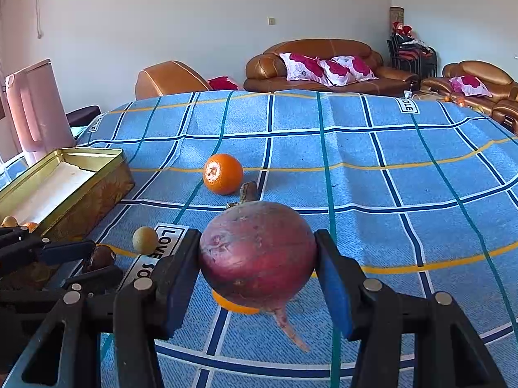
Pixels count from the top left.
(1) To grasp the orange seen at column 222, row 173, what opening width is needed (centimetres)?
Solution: About 4.5 cm, judging by the image.
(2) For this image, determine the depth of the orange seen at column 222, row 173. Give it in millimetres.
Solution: 269 mm.
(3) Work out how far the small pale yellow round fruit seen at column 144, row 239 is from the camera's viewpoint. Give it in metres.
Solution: Around 0.204 m.
